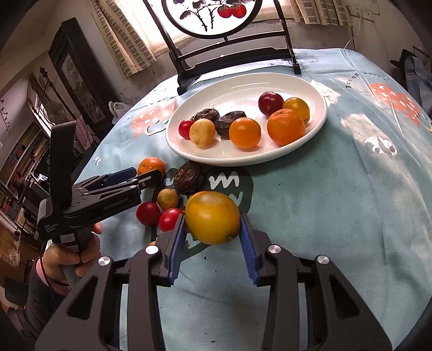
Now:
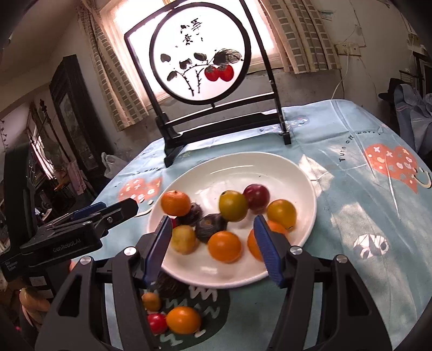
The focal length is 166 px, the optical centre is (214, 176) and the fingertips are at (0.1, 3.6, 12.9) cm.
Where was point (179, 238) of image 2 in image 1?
[200, 128]
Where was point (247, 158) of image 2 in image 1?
[261, 77]
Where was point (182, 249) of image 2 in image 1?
[202, 140]
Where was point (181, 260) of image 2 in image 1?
[201, 153]
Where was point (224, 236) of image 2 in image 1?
[244, 121]
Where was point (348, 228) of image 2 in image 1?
[358, 130]
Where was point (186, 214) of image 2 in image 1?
[205, 116]
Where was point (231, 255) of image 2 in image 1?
[252, 138]
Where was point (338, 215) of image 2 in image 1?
[347, 119]
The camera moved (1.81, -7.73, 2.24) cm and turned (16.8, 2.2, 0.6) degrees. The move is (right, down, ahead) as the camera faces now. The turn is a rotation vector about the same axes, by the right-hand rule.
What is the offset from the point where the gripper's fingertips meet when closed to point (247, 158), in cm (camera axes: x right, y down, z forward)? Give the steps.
Same point in image 1: (261, 77)
Lens distortion: too large to triangulate
Depth ≈ 31.8 cm
Right of the camera ≈ 6.5 cm
Down from the camera ≈ -3.4 cm
Offset = (right, down, depth) - fingertips = (6.5, -3.4, 31.8) - (0.1, 3.6, 12.9) = (6.4, -7.0, 18.9) cm
If I closed now, would that point be between the fingertips? no
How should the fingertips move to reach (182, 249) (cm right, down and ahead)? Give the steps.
Same point in image 1: (202, 140)
Lens distortion: too large to triangulate
Depth ≈ 19.6 cm
Right of the camera ≈ -4.1 cm
Down from the camera ≈ 9.4 cm
Offset = (right, down, depth) - fingertips = (-4.1, 9.4, 19.6) - (0.1, 3.6, 12.9) = (-4.2, 5.8, 6.7) cm
If I closed now, would that point be between the fingertips? no
